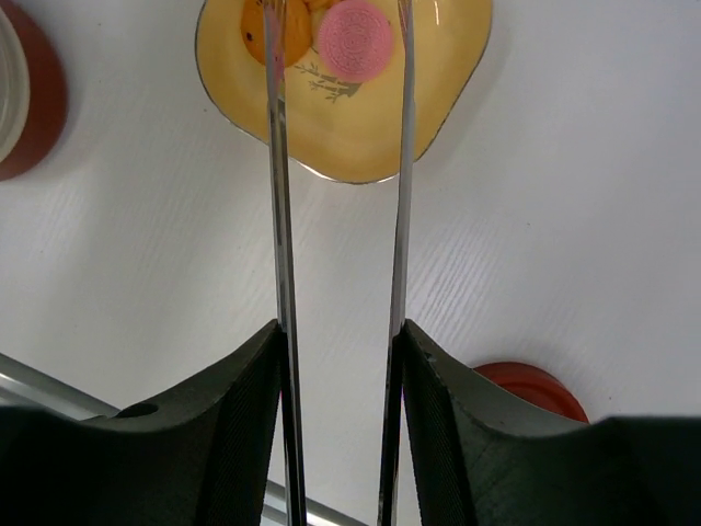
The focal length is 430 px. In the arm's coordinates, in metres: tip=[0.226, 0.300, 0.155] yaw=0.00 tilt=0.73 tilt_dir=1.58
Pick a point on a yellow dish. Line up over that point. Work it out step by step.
Yellow dish: at (344, 125)
Spot straight below the gripper: (342, 267)
Error right in the image ≈ 0.000 m
Error up in the image ≈ 0.090 m
Image right, in the arm's axes = (cos(yaw), sin(yaw)) = (cos(0.00), sin(0.00)) = (1.000, 0.000)
Image up, in the arm's axes = (-sin(yaw), cos(yaw)) = (0.000, 1.000)
Move = error right * image right + error up * image up = 0.000 * (1.000, 0.000) + 0.090 * (0.000, 1.000) = (0.000, 0.090) m
Goal = tip + move = (0.226, 0.300) + (0.000, 0.090) = (0.226, 0.390) m
Length of the move = sqrt(0.000^2 + 0.090^2) = 0.090 m
Lined up already (within 0.02 m)? 0.090 >= 0.02, so no
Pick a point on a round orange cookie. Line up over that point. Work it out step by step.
Round orange cookie: at (298, 30)
Spot straight below the gripper: (342, 267)
Error right in the image ≈ -0.027 m
Error up in the image ≈ 0.141 m
Image right, in the arm's axes = (cos(yaw), sin(yaw)) = (cos(0.00), sin(0.00)) = (1.000, 0.000)
Image up, in the arm's axes = (-sin(yaw), cos(yaw)) = (0.000, 1.000)
Move = error right * image right + error up * image up = -0.027 * (1.000, 0.000) + 0.141 * (0.000, 1.000) = (-0.027, 0.141) m
Goal = tip + move = (0.226, 0.300) + (-0.027, 0.141) = (0.199, 0.441) m
Length of the move = sqrt((-0.027)^2 + 0.141^2) = 0.144 m
Lined up already (within 0.02 m)? 0.144 >= 0.02, so no
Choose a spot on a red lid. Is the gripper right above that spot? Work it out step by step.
Red lid: at (529, 382)
Spot straight below the gripper: (342, 267)
Error right in the image ≈ 0.125 m
Error up in the image ≈ -0.074 m
Image right, in the arm's axes = (cos(yaw), sin(yaw)) = (cos(0.00), sin(0.00)) = (1.000, 0.000)
Image up, in the arm's axes = (-sin(yaw), cos(yaw)) = (0.000, 1.000)
Move = error right * image right + error up * image up = 0.125 * (1.000, 0.000) + (-0.074) * (0.000, 1.000) = (0.125, -0.074) m
Goal = tip + move = (0.226, 0.300) + (0.125, -0.074) = (0.351, 0.226) m
Length of the move = sqrt(0.125^2 + (-0.074)^2) = 0.145 m
Lined up (within 0.02 m)? 0.145 >= 0.02, so no
